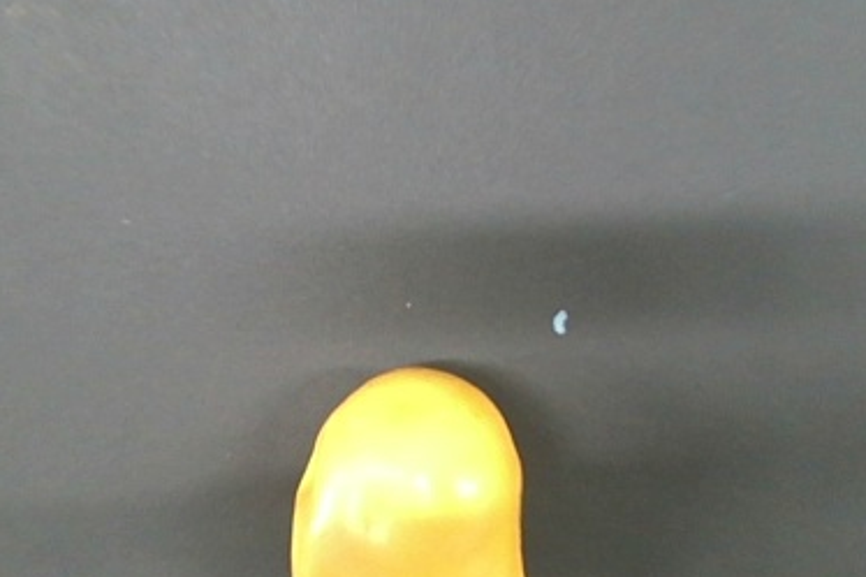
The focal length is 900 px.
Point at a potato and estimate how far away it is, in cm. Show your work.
Position in the image: (411, 534)
Edges: (292, 538), (522, 538)
Span in the image = 522 - 292 = 230 px
Real span ≈ 5.7 cm
Depth = focal length × real span / span in the image = 900 × 5.7 / 230 = 22.3 cm
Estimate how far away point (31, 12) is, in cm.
23.1
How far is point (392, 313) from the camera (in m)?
0.250
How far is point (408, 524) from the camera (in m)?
0.213
